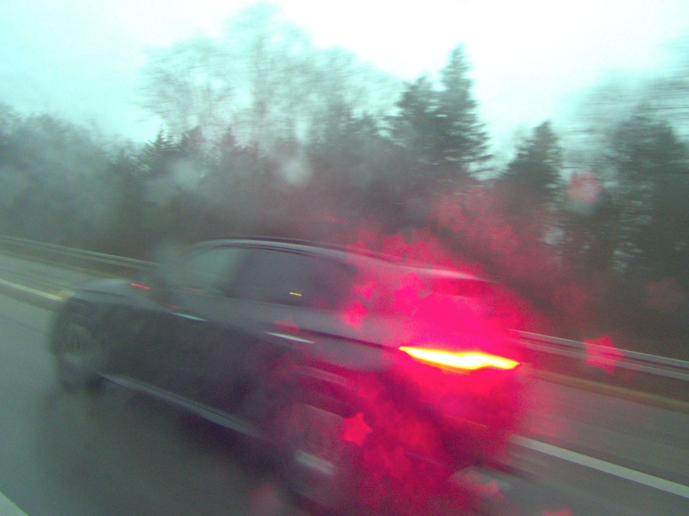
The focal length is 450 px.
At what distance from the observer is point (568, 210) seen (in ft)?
46.2

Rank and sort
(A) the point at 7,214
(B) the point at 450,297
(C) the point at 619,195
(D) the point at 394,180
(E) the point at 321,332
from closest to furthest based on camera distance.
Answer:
1. (B) the point at 450,297
2. (E) the point at 321,332
3. (A) the point at 7,214
4. (C) the point at 619,195
5. (D) the point at 394,180

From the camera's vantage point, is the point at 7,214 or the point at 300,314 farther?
the point at 7,214

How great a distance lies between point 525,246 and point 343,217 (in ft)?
103

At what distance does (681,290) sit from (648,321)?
54.7 ft

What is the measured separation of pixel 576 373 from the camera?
12.1 m

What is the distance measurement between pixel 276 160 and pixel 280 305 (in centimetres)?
1814

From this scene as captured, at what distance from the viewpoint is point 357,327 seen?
108 inches

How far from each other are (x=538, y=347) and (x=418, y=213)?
113 feet

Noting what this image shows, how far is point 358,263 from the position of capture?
2973mm

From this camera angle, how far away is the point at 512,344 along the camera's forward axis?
2.30 m

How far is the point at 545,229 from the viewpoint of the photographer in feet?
47.8

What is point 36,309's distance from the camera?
326 inches

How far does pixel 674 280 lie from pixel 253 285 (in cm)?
2920

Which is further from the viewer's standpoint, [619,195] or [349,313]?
[619,195]

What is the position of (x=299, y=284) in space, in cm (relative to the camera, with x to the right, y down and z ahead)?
(-34, 19, 335)

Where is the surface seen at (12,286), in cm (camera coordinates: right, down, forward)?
(-783, 66, 1086)

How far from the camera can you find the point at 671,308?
24.5m

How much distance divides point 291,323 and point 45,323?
20.4 feet

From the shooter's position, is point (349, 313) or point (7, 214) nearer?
point (349, 313)

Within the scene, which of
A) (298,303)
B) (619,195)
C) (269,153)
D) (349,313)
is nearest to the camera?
(349,313)

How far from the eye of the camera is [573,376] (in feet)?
39.2

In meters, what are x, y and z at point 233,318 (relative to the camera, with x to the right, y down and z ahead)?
(-0.79, 0.42, 3.21)
